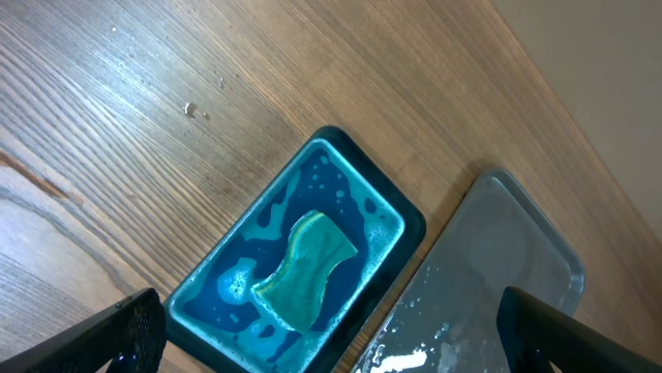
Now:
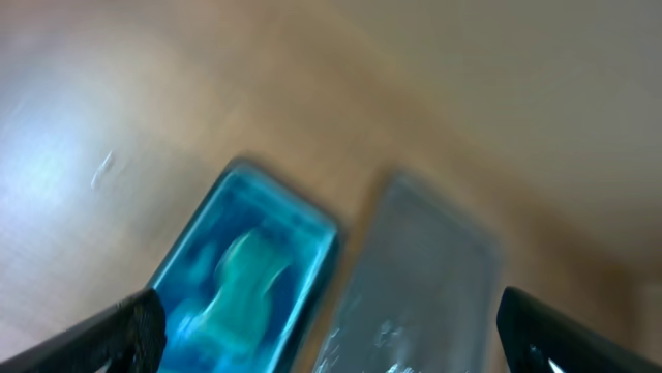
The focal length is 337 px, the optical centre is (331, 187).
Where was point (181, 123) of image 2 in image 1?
[273, 77]
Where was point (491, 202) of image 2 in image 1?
[586, 224]
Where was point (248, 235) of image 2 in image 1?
[320, 215]
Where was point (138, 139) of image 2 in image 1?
[226, 87]
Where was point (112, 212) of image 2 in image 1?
[190, 163]
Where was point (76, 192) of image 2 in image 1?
[159, 135]
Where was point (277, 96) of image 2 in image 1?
[379, 62]
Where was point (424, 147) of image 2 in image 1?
[527, 148]
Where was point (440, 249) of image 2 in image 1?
[515, 265]
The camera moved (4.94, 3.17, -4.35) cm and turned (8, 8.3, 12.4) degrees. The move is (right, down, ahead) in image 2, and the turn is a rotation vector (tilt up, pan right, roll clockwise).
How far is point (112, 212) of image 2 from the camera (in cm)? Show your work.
Match in image 1: (190, 163)
Lens distortion: small
With the camera's turn undone = (190, 163) rotated by (-8, -8.3, -12.4) degrees = (131, 249)
Shift in y = 249 − 212 = 37 px
Pixels from centre = 249 − 187 = 62 px
Depth = (focal length × move down − pixels from centre × move ahead) / shift = (337 × 3.17 − 62 × (-4.35)) / 37 = (1068.29 − (-269.7)) / 37 = 1337.99 / 37 = 36.2 cm
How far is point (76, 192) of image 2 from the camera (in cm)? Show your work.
Match in image 1: (159, 135)
Lens distortion: small
With the camera's turn undone = (159, 135) rotated by (-8, -8.3, -12.4) degrees = (90, 227)
Shift in y = 227 − 192 = 35 px
Pixels from centre = 227 − 187 = 40 px
Depth = (focal length × move down − pixels from centre × move ahead) / shift = (337 × 3.17 − 40 × (-4.35)) / 35 = (1068.29 − (-174)) / 35 = 1242.29 / 35 = 35.5 cm
